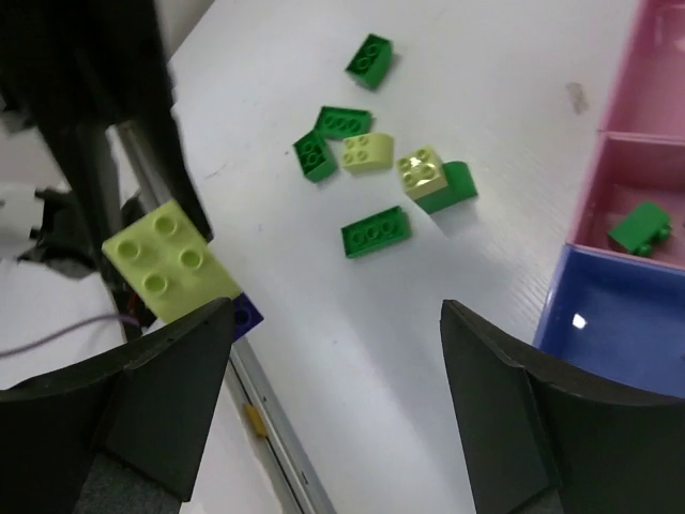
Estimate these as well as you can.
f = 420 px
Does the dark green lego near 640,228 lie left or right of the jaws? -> Pretty sure it's right.
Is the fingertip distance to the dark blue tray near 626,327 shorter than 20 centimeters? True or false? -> false
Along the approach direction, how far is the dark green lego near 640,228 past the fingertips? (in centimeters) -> Approximately 10.5 centimeters.
